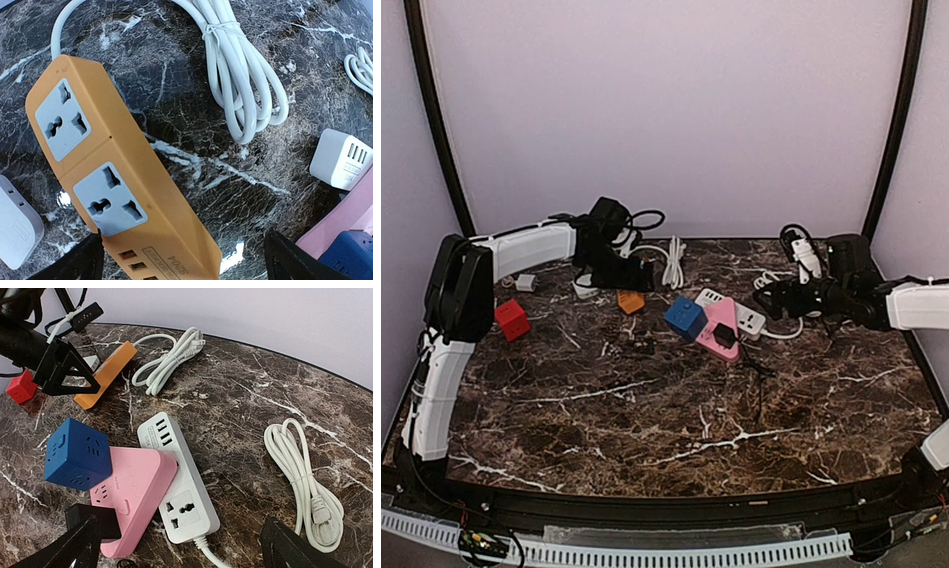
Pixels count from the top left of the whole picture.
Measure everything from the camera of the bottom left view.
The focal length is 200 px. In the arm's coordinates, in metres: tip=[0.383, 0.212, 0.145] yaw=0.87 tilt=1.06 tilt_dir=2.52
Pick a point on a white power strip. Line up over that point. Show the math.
White power strip: pixel (178, 481)
Where the gripper would land: (197, 539)
Offset right in the image ≈ -0.018 m
Offset up in the image ≈ 0.062 m
Image right, in the arm's axes = (cos(yaw), sin(yaw)) = (cos(0.87), sin(0.87)) = (0.645, 0.764)
Image up, in the arm's axes = (-sin(yaw), cos(yaw)) = (-0.764, 0.645)
Move = offset right × image right + offset up × image up = -0.018 × (0.645, 0.764) + 0.062 × (-0.764, 0.645) = (-0.059, 0.026) m
New position = tip + move = (0.383, 0.212) + (-0.059, 0.026) = (0.324, 0.238) m
Distance to move = √((-0.059)² + 0.026²) = 0.064 m
Lined up to begin with (within 0.02 m)? 0.064 ≥ 0.02, so no
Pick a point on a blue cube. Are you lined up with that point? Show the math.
Blue cube: pixel (76, 454)
Where the gripper would land: (197, 539)
Offset right in the image ≈ -0.114 m
Offset up in the image ≈ 0.073 m
Image right, in the arm's axes = (cos(yaw), sin(yaw)) = (cos(0.87), sin(0.87)) = (0.645, 0.764)
Image up, in the arm's axes = (-sin(yaw), cos(yaw)) = (-0.764, 0.645)
Move = offset right × image right + offset up × image up = -0.114 × (0.645, 0.764) + 0.073 × (-0.764, 0.645) = (-0.129, -0.040) m
New position = tip + move = (0.383, 0.212) + (-0.129, -0.040) = (0.254, 0.172) m
Distance to move = √((-0.129)² + (-0.040)²) = 0.135 m
Lined up (within 0.02 m)? 0.135 ≥ 0.02, so no
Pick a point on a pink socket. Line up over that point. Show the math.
Pink socket: pixel (137, 487)
Where the gripper would land: (197, 539)
Offset right in the image ≈ -0.056 m
Offset up in the image ≈ 0.051 m
Image right, in the arm's axes = (cos(yaw), sin(yaw)) = (cos(0.87), sin(0.87)) = (0.645, 0.764)
Image up, in the arm's axes = (-sin(yaw), cos(yaw)) = (-0.764, 0.645)
Move = offset right × image right + offset up × image up = -0.056 × (0.645, 0.764) + 0.051 × (-0.764, 0.645) = (-0.075, -0.010) m
New position = tip + move = (0.383, 0.212) + (-0.075, -0.010) = (0.308, 0.202) m
Distance to move = √((-0.075)² + (-0.010)²) = 0.076 m
Lined up to begin with (within 0.02 m)? 0.076 ≥ 0.02, so no
